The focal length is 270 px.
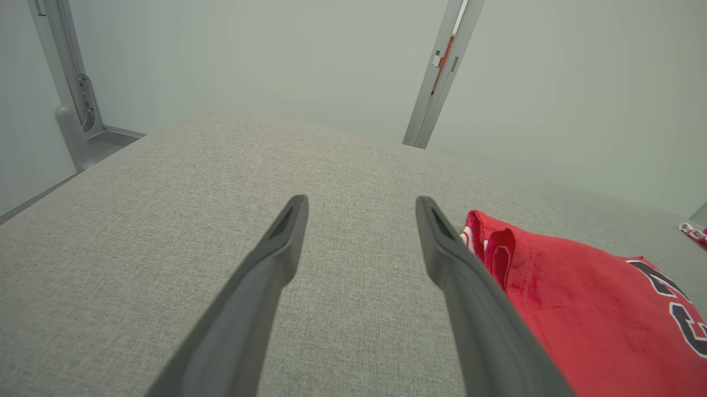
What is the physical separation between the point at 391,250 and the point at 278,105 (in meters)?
0.65

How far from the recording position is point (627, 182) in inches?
30.58

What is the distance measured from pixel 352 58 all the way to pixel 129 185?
58.3 centimetres

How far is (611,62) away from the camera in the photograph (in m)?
0.62

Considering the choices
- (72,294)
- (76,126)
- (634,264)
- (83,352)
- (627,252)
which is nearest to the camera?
(83,352)

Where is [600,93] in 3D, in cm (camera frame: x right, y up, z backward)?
(63.3, 24.7, -66.0)

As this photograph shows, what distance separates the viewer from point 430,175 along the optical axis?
38.1 cm

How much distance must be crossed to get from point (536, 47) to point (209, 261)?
79.7cm

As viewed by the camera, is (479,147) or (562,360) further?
(479,147)

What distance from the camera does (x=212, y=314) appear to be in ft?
0.20

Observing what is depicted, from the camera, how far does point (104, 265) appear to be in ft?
0.62

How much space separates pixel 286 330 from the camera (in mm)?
180

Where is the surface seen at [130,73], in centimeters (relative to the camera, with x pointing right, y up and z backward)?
(-65.0, 34.2, -75.7)

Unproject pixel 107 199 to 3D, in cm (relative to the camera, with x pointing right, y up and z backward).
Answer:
(-23.0, -0.9, -24.3)

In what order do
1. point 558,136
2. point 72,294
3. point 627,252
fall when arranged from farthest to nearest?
point 558,136, point 627,252, point 72,294

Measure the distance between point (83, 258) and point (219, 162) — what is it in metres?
0.16

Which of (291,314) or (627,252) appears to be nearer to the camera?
(291,314)

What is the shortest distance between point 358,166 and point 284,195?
119mm

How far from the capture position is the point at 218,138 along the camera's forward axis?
0.37 metres

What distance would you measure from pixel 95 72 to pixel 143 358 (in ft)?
3.28

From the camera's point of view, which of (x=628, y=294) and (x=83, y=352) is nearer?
(x=83, y=352)

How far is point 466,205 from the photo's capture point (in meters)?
0.33

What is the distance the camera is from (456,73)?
0.68 meters
